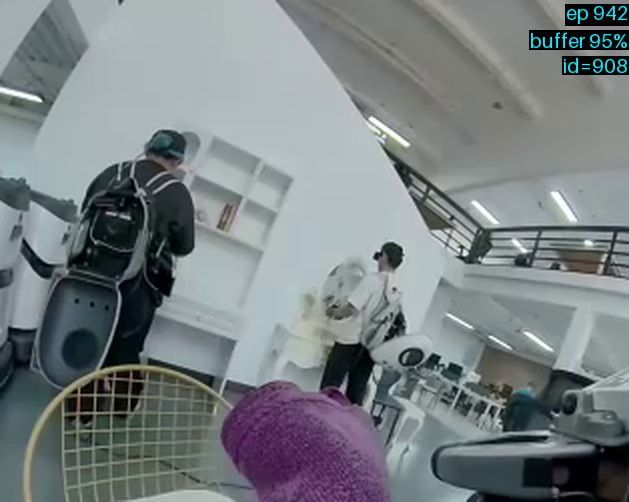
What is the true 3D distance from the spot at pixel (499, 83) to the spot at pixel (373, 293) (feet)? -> 17
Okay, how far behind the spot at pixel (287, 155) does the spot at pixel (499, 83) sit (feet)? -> 8
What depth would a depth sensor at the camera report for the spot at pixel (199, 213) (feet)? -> 8
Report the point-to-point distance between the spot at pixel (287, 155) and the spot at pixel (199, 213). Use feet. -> 3
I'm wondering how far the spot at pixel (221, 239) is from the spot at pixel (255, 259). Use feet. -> 1
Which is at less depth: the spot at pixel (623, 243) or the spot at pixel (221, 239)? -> spot at pixel (221, 239)
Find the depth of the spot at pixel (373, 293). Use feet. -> 9
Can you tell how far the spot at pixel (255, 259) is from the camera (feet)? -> 9
